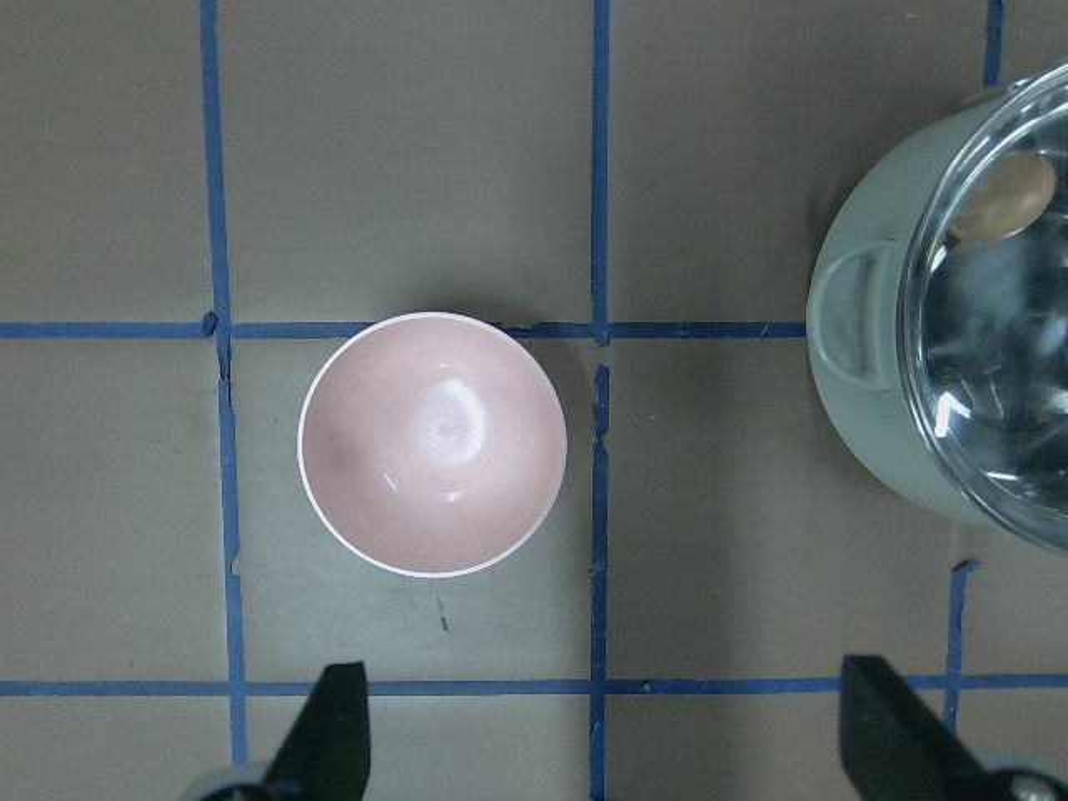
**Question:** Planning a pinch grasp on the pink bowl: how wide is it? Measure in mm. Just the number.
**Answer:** 149

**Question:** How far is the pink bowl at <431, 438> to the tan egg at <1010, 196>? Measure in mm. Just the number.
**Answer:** 355

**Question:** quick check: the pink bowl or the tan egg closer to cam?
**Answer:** tan egg

